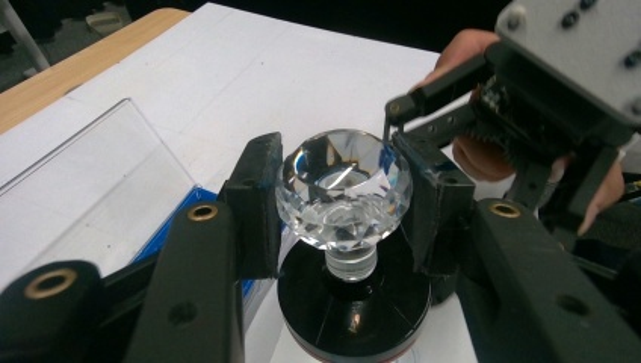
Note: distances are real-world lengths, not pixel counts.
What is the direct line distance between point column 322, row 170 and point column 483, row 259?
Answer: about 4.8 cm
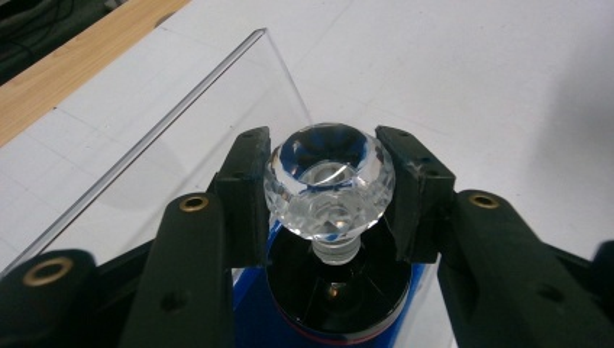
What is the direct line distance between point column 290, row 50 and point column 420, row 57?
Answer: about 11.3 cm
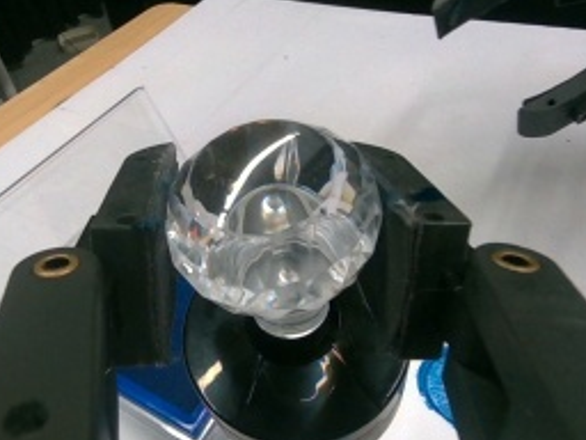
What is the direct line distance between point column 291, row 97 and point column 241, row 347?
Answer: about 35.1 cm
